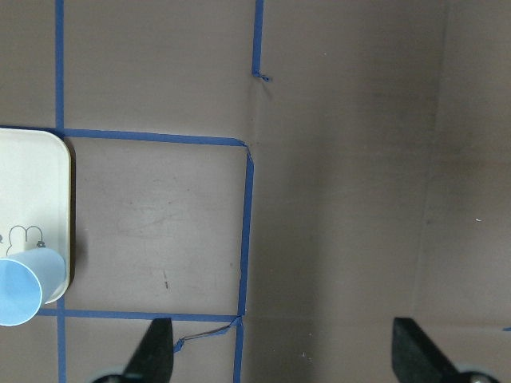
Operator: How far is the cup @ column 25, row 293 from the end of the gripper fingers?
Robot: About 17.0 in
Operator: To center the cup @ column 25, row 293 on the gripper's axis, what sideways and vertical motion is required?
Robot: Left by 12.0 in and down by 4.0 in
